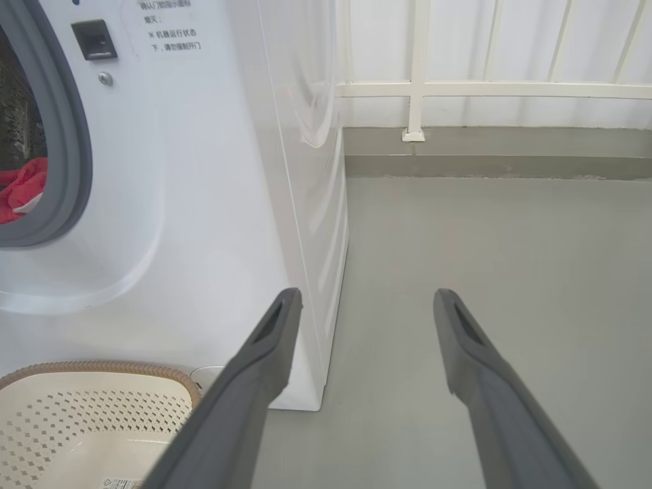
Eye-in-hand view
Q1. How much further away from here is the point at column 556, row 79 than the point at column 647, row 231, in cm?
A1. Around 24.2 cm, I think.

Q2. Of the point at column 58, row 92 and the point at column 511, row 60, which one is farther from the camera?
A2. The point at column 511, row 60 is deeper.

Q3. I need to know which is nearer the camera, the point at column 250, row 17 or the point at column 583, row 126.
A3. The point at column 250, row 17 sits closer.

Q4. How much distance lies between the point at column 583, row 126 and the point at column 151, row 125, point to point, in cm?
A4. That's roughly 142.6 cm.

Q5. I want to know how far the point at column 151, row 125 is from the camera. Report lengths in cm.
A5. Roughly 25.3 cm.

